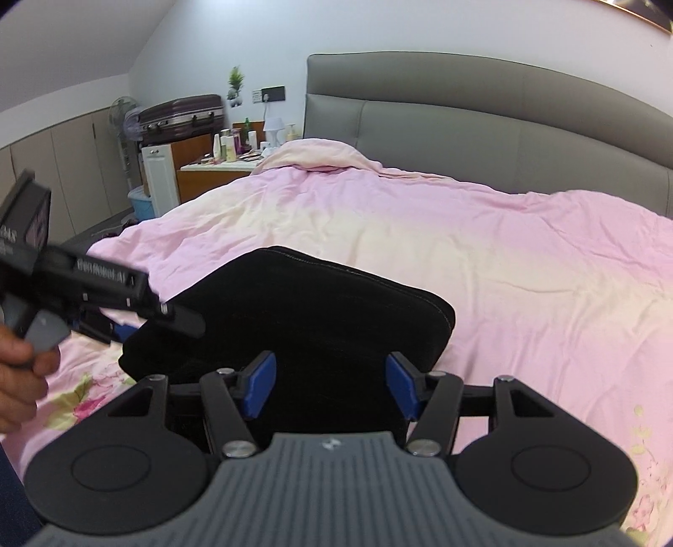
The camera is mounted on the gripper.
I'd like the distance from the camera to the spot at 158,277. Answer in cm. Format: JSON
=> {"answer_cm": 48.8}
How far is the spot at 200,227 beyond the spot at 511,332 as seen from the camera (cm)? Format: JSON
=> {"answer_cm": 24.6}
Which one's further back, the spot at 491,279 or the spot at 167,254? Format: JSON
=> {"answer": "spot at 167,254"}
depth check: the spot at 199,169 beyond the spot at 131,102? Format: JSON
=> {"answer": false}
